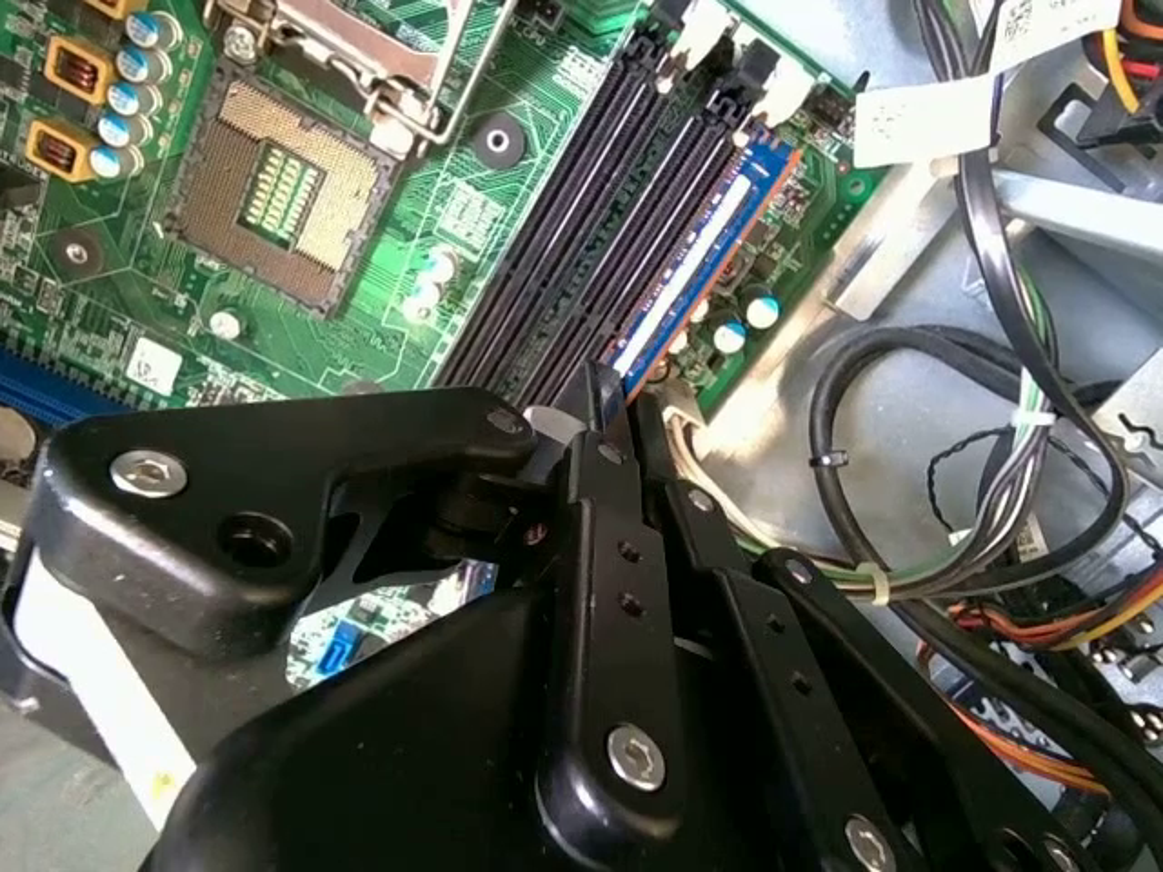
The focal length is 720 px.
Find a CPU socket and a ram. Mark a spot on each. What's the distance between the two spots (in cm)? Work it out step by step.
CPU socket: pixel (275, 191), depth ≈ 16.6 cm
Ram: pixel (711, 264), depth ≈ 16.4 cm
Difference across the image ≈ 10.2 cm
Depth difference = 16.6 − 16.4 = 0.2 cm
Total distance = √(difference across the image² + depth difference²) = √(10.2² + 0.2²) = 10.2 cm
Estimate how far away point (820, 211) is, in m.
0.170
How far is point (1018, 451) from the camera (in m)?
0.157
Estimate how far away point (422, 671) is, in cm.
7.0
